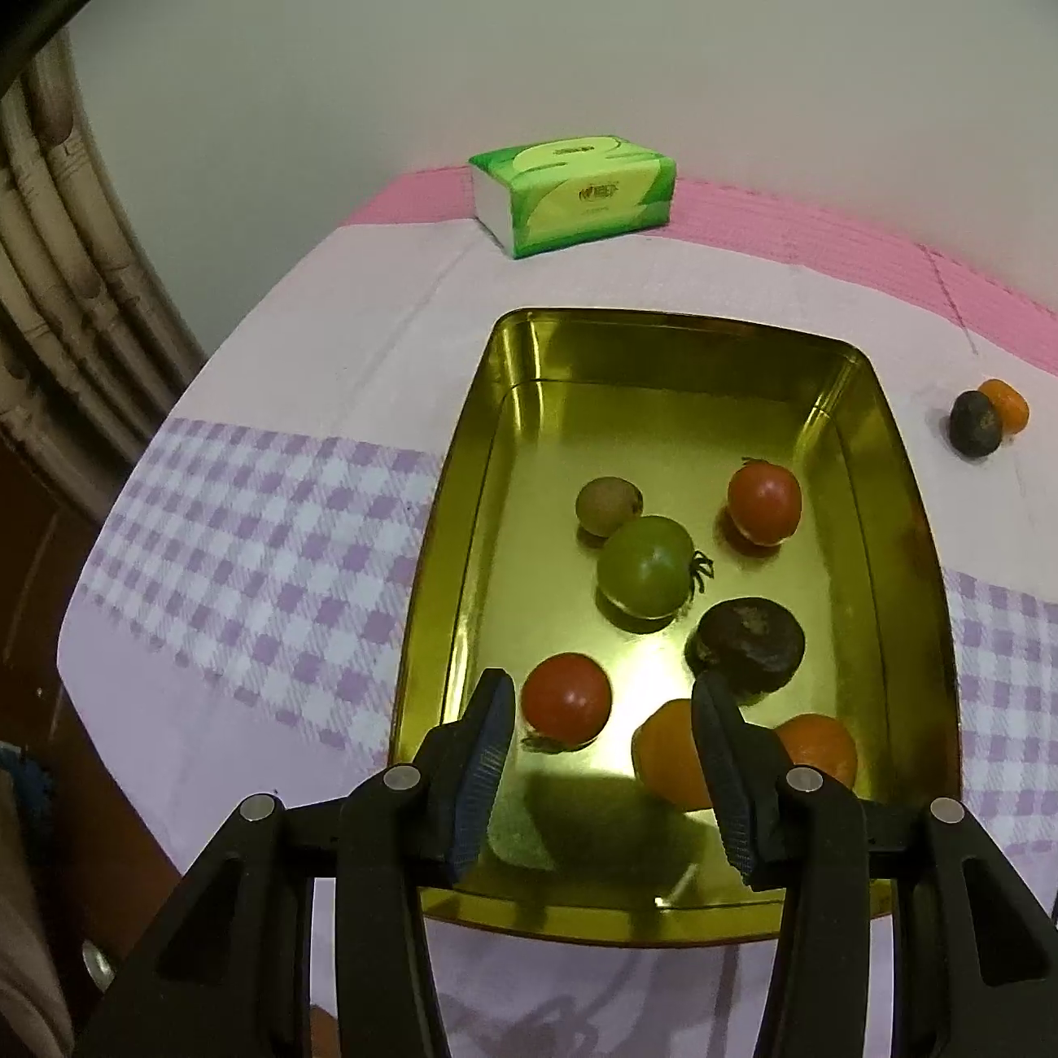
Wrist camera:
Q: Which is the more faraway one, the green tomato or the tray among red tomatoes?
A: Farther: the tray among red tomatoes
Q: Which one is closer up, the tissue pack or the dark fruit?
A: Should be the dark fruit.
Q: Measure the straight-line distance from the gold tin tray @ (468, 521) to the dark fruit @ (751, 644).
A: approx 11.6 centimeters
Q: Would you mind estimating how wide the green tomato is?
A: Approximately 3.3 centimeters.
